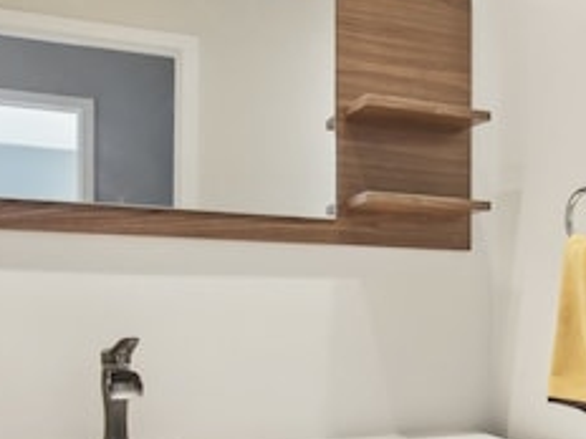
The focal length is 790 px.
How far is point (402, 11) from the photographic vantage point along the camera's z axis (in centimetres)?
184

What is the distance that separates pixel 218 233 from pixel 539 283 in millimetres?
681

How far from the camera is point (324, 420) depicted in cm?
170

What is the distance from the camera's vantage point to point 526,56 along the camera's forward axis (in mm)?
1755

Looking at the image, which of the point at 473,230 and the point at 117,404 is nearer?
the point at 117,404

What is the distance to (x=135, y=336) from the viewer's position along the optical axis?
1601mm

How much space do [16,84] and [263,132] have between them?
447mm

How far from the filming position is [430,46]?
186 cm

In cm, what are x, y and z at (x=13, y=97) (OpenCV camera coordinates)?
(-48, -21, 160)

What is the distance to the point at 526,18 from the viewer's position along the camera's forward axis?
1767 millimetres

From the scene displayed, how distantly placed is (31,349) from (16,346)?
2 cm

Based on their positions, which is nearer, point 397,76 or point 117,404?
point 117,404

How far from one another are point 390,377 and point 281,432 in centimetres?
27

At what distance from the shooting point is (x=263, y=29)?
5.75 ft

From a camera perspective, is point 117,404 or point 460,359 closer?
point 117,404

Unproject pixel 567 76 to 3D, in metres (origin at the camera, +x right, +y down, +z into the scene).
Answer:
(0.57, -0.30, 1.59)

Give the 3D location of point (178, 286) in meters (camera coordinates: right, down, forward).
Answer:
(-0.21, 0.14, 1.65)

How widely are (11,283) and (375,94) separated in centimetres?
81

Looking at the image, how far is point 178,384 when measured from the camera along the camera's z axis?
1.62 m

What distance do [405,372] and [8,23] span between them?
102cm

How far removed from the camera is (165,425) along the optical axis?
1601 mm
